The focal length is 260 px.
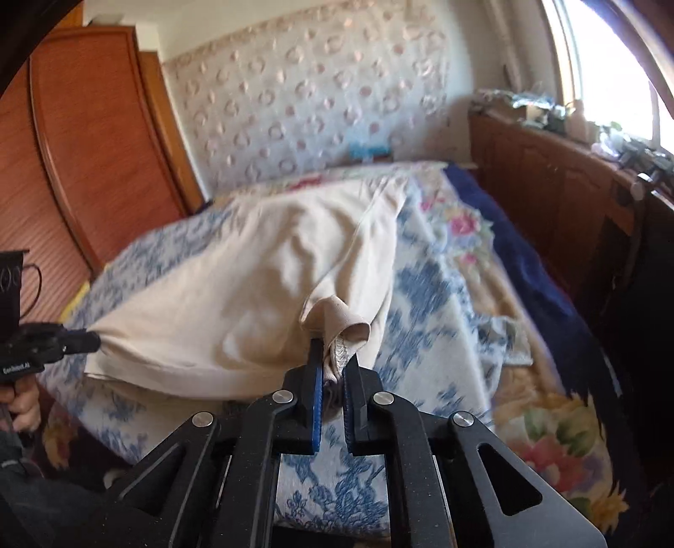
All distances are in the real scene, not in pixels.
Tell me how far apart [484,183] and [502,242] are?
1393mm

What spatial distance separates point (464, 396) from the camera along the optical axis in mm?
128

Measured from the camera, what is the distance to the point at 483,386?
0.130 meters

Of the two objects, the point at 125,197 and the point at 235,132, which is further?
the point at 235,132

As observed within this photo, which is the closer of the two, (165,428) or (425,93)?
(165,428)

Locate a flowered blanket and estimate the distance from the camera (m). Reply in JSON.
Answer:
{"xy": [535, 339], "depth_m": 0.368}

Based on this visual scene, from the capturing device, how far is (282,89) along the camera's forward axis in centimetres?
159.8

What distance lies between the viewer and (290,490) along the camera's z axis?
0.105m

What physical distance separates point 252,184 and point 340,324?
2.327 meters

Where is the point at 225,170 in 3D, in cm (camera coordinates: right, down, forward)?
(-94.5, -98.6, 207.3)

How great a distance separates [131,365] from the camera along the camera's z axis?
141 millimetres

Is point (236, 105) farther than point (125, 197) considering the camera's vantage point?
Yes

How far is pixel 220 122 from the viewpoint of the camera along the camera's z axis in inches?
69.95

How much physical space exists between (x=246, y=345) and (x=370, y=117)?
2055 mm

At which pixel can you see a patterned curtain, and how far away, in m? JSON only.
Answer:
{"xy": [316, 92], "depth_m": 1.617}

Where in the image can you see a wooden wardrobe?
[84,160]

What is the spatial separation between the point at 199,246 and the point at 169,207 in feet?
3.678

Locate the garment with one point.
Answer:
[236, 303]

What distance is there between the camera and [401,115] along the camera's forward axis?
1.651m

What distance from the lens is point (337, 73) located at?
1498 mm

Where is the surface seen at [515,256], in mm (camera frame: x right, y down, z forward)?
(491, -61, 560)
